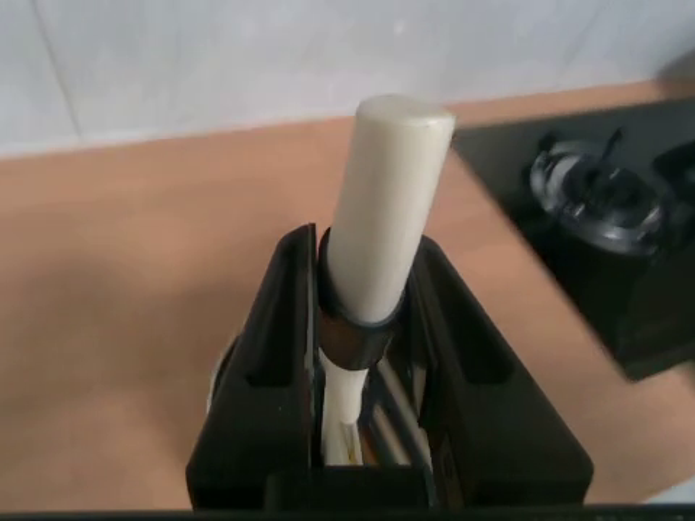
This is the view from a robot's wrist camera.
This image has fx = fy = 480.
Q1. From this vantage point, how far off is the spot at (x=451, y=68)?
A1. ~65.0 centimeters

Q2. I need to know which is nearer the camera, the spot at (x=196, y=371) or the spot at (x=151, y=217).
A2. the spot at (x=196, y=371)

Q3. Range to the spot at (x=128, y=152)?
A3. ~59.5 centimeters

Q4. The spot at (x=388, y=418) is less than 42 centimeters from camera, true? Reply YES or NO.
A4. YES

